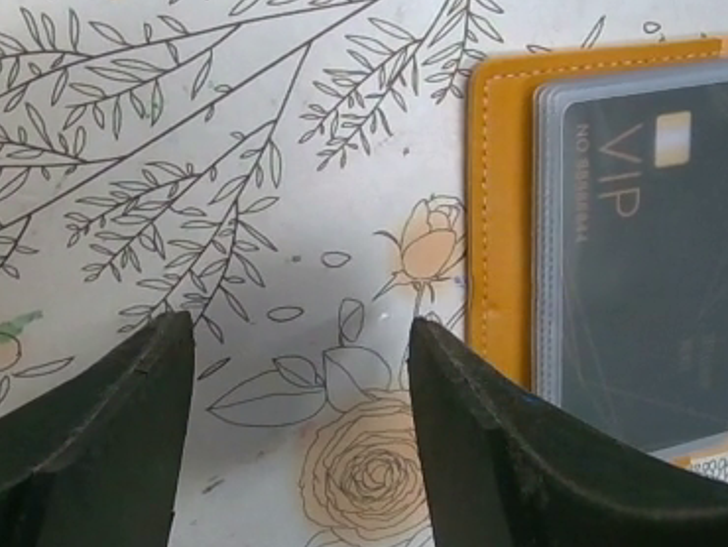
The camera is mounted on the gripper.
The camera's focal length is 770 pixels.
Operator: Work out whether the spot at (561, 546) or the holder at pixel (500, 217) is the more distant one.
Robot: the holder at pixel (500, 217)
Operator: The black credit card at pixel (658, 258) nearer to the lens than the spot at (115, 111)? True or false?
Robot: false
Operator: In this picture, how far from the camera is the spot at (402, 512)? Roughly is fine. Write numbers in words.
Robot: nineteen centimetres
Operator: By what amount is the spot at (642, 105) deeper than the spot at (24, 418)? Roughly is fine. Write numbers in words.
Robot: seven centimetres
